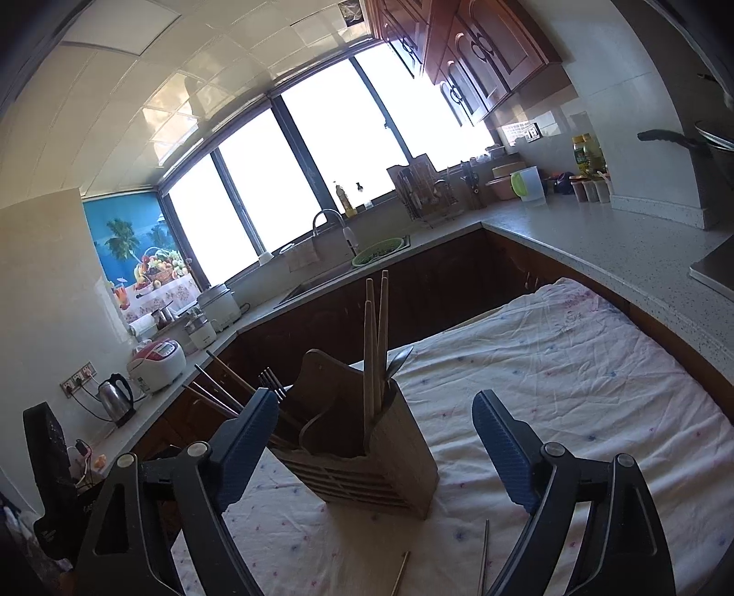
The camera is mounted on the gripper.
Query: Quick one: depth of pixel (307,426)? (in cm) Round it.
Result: 23 cm from the camera.
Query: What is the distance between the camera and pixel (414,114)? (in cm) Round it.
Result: The depth is 158 cm.
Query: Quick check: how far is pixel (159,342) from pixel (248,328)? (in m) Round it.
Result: It's about 0.53 m.
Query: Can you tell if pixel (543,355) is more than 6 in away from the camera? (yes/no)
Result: yes
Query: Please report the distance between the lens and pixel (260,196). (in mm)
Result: Roughly 1925 mm from the viewpoint.
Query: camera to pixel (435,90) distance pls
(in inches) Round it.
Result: It's roughly 56 in from the lens.
